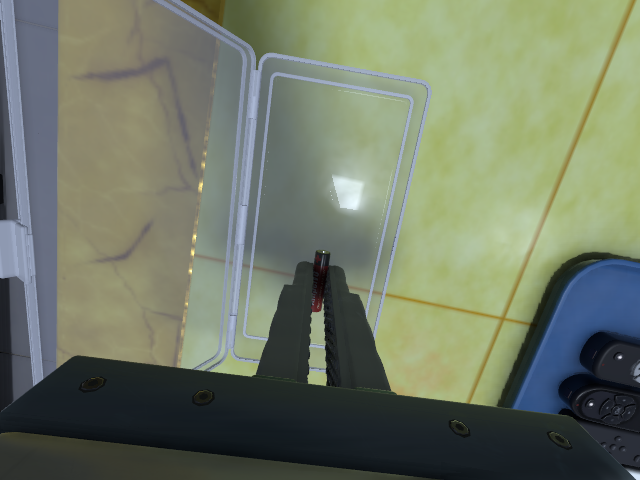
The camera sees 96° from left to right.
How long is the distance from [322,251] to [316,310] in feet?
0.139

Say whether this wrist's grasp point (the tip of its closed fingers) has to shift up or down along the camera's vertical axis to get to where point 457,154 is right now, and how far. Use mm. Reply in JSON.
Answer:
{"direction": "up", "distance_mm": 94}

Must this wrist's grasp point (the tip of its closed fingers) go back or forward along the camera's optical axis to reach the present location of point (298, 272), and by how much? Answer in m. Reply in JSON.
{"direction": "back", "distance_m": 0.025}

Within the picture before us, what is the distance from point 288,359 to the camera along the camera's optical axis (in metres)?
0.097

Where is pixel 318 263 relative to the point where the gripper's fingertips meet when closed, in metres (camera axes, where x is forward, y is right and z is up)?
(-0.012, 0.000, 0.012)

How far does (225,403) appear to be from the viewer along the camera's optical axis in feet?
0.209

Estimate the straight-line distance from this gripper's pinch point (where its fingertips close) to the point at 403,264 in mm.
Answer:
81

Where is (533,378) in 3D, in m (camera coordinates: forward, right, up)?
(0.269, 0.198, -0.128)

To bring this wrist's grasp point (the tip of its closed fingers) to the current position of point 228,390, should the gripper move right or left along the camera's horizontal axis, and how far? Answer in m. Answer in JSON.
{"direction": "left", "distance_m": 0.020}

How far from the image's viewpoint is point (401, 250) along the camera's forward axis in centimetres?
24.2

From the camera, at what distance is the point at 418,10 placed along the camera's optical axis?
0.200 m

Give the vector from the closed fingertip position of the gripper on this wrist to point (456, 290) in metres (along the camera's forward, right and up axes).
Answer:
(0.044, 0.119, -0.016)

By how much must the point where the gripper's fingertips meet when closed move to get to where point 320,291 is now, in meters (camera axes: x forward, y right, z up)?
(-0.007, 0.001, -0.007)

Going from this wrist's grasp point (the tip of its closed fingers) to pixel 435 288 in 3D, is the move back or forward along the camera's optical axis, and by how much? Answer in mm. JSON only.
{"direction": "forward", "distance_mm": 44}

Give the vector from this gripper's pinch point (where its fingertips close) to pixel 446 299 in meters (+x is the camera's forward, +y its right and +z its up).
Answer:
(0.046, 0.111, -0.024)

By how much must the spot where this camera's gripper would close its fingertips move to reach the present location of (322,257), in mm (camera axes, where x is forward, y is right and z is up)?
(-13, 3, 16)

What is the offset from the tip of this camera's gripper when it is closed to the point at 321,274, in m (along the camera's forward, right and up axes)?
(-0.010, 0.002, 0.005)

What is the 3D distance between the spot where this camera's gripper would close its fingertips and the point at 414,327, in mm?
112
